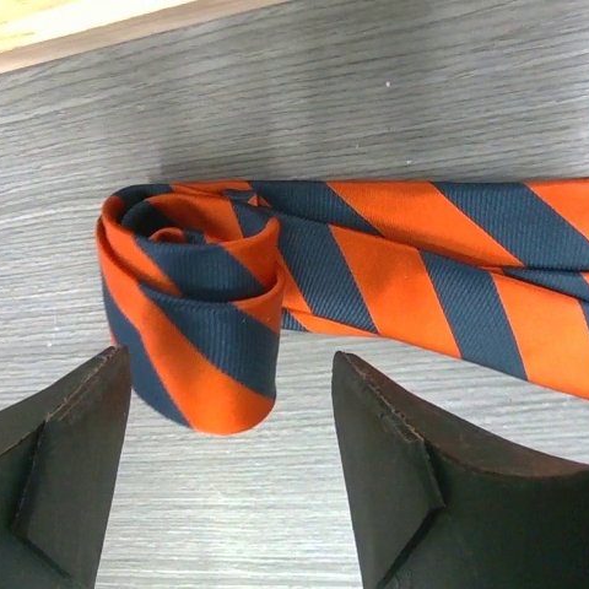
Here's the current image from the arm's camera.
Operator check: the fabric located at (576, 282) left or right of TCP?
From what I can see, right.

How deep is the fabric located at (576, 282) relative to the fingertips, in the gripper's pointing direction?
About 36 millimeters along the axis.

